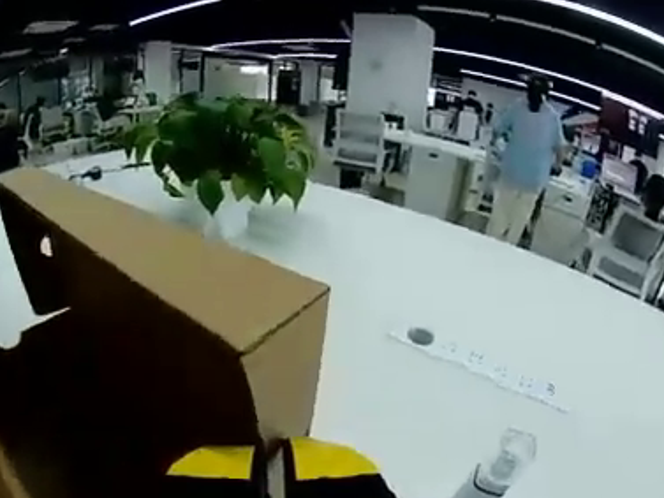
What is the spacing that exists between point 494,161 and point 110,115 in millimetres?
5548

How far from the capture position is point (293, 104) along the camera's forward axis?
593.6 cm

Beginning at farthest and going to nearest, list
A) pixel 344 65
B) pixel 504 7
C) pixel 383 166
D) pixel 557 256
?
1. pixel 344 65
2. pixel 504 7
3. pixel 383 166
4. pixel 557 256

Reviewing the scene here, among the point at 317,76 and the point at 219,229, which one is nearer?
the point at 219,229

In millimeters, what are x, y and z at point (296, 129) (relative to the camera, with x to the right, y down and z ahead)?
(-63, -232, 690)

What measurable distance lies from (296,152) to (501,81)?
6.595 meters

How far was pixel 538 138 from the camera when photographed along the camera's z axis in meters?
2.230

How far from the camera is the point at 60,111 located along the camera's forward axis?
14.976ft

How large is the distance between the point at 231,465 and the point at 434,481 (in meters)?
0.295

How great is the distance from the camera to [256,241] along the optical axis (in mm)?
734

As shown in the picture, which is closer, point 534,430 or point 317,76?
point 534,430

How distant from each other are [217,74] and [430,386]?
6.719 m

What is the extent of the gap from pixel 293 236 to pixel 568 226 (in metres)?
2.577

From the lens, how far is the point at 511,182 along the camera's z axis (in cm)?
246.1

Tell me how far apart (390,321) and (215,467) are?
0.473m

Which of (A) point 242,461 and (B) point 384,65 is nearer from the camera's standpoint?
(A) point 242,461

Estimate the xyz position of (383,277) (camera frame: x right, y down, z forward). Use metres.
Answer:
(0.092, 0.049, 0.663)

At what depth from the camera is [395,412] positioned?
37.4 centimetres

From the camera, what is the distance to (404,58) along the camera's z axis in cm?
508.0

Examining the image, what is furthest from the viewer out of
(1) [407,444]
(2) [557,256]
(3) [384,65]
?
(3) [384,65]

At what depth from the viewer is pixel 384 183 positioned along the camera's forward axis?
361.7 centimetres

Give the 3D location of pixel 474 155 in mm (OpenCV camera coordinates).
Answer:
(1232, -798, 2944)

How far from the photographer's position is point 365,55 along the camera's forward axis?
5.269 m
